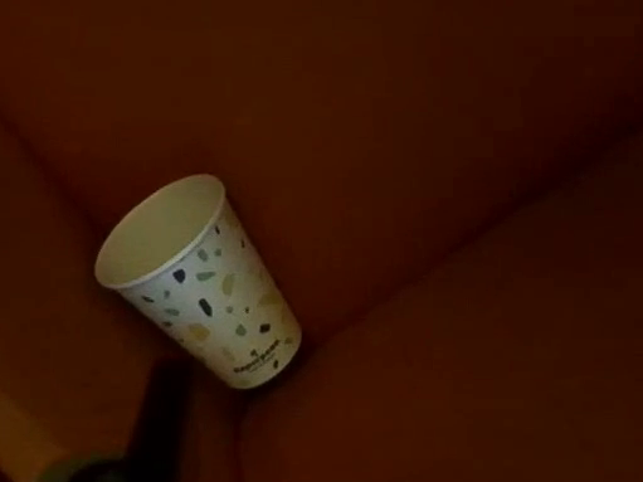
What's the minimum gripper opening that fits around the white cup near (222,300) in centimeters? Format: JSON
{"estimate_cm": 7.2}
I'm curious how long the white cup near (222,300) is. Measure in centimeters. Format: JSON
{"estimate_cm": 13.0}
